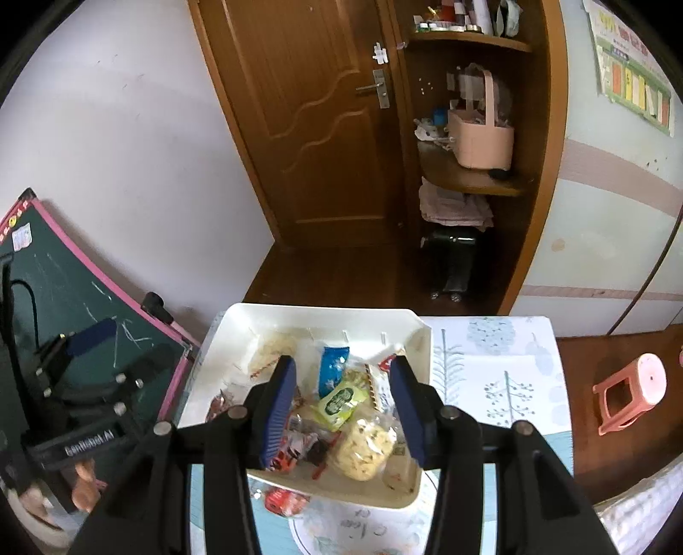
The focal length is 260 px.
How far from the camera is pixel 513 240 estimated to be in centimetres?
68.2

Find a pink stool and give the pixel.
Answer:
(632, 393)

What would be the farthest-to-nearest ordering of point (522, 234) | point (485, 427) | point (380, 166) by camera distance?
point (380, 166)
point (522, 234)
point (485, 427)

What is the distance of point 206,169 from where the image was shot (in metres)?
1.004

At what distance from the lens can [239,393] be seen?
34.2 centimetres

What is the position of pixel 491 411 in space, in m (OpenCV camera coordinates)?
(0.210, 0.165, 0.295)

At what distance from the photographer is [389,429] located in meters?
0.271

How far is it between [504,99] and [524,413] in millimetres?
748

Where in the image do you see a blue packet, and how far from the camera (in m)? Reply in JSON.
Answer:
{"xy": [333, 367], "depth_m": 0.335}

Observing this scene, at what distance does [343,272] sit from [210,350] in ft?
3.814

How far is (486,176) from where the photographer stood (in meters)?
0.620

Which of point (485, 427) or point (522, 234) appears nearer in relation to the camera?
point (485, 427)

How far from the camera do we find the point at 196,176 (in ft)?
3.114

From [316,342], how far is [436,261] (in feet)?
2.631

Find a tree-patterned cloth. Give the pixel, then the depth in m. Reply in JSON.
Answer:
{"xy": [491, 363], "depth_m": 0.340}

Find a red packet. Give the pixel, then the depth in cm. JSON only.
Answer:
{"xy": [284, 502], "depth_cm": 24.4}

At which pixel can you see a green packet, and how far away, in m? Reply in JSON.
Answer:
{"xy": [342, 401], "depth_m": 0.307}

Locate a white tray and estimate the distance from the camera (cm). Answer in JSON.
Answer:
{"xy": [307, 310], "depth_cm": 37.1}

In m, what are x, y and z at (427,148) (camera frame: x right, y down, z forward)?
(0.310, -0.525, 0.807)

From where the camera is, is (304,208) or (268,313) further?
(304,208)

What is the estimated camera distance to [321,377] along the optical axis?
13.03 inches

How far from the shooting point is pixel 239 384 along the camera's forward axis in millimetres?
363

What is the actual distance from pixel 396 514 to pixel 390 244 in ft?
4.736
